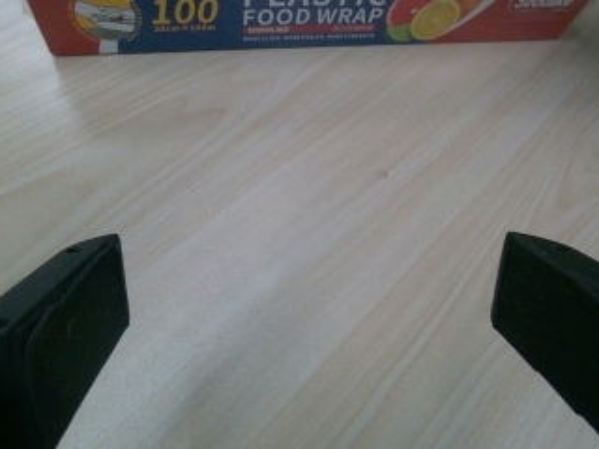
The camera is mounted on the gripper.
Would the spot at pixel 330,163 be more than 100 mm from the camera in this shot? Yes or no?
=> yes
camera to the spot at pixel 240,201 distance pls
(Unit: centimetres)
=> roughly 19.7 cm
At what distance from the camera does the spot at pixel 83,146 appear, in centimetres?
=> roughly 19.7 cm
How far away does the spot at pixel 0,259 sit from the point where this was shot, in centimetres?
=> roughly 16.4 cm
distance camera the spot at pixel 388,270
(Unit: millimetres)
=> roughly 193 mm
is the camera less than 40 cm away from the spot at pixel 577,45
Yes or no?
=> yes
